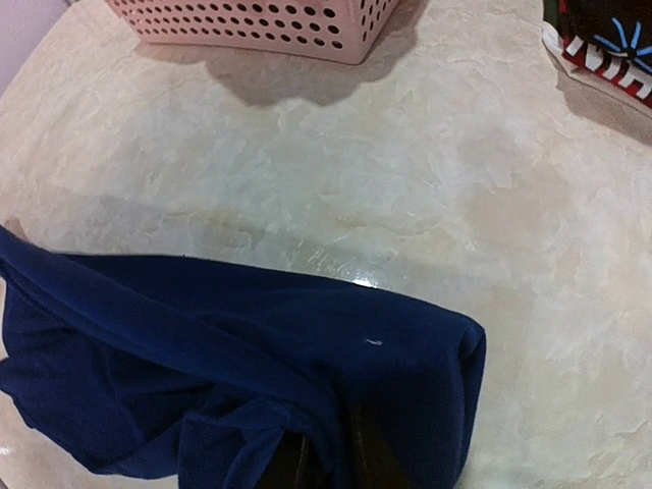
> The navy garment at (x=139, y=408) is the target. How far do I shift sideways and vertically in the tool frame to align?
12 cm left; 8 cm down
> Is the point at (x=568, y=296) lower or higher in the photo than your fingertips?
higher
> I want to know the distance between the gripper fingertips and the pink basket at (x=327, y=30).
24 cm
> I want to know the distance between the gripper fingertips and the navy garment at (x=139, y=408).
16 cm
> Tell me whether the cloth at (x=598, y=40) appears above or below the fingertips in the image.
above
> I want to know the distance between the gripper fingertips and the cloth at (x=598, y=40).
25 cm
